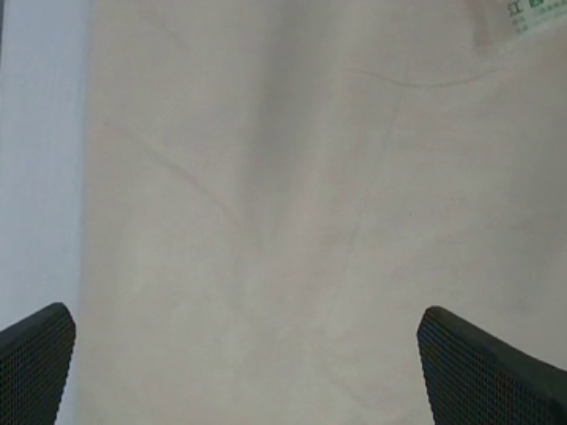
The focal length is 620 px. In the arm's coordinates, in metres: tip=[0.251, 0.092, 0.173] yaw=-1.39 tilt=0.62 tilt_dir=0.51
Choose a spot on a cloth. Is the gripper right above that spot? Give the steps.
Cloth: pixel (311, 173)
Where the gripper would land: (320, 188)
Error right in the image ≈ -0.005 m
Error up in the image ≈ 0.007 m
Image right, in the arm's axes = (cos(yaw), sin(yaw)) = (cos(-1.39), sin(-1.39)) = (0.180, -0.984)
Image up, in the arm's axes = (-sin(yaw), cos(yaw)) = (0.984, 0.180)
Move = error right * image right + error up * image up = -0.005 * (0.180, -0.984) + 0.007 * (0.984, 0.180) = (0.006, 0.006) m
Goal = tip + move = (0.251, 0.092) + (0.006, 0.006) = (0.257, 0.098) m
Distance to move = sqrt(0.006^2 + 0.006^2) = 0.008 m
Lined up (within 0.02 m)? 0.008 < 0.02, so yes
